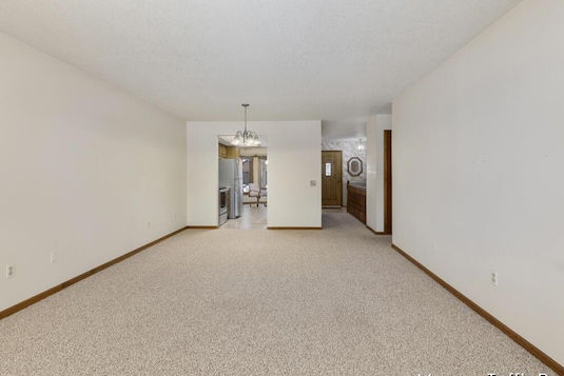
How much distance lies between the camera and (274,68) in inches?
117

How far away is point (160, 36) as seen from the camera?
2.26 m

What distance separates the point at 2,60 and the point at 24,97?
330 mm

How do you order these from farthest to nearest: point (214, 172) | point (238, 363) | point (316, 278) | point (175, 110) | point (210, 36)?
point (214, 172)
point (175, 110)
point (316, 278)
point (210, 36)
point (238, 363)

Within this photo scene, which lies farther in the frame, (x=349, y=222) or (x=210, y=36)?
(x=349, y=222)

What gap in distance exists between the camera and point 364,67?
9.84ft

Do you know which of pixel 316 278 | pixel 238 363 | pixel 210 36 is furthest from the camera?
pixel 316 278

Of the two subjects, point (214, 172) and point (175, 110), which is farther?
point (214, 172)

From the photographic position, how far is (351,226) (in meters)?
6.28

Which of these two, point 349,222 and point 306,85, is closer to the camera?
point 306,85

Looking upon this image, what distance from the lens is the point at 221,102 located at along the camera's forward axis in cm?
435

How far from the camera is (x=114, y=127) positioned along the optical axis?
3597mm

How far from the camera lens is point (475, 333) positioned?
2.08 meters

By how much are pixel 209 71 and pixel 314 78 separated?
1.34m

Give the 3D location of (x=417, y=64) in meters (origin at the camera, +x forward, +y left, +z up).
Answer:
(2.92, -1.58, 1.44)

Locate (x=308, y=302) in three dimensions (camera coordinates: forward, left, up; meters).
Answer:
(2.58, -0.26, -1.13)

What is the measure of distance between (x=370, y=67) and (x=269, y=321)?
2940mm

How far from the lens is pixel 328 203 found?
9.95 meters

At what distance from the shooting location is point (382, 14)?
197 cm

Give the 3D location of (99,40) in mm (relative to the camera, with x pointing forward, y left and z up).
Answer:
(2328, 1724, 1400)

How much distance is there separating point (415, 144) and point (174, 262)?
3.84 m

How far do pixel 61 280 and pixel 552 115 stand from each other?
4.62 m

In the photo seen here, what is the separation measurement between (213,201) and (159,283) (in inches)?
123
